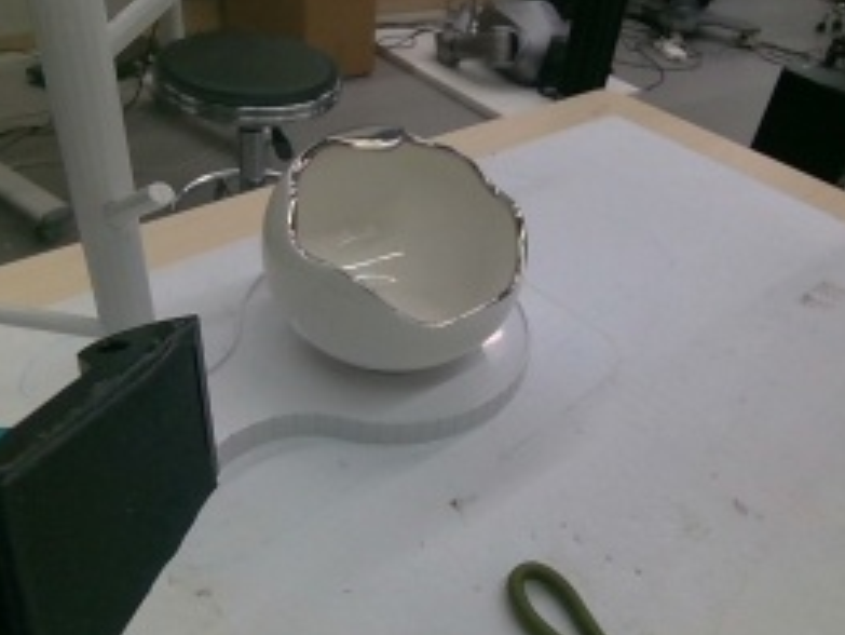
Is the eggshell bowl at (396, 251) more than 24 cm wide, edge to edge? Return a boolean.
False

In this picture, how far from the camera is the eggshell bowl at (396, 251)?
Approx. 40.3 cm

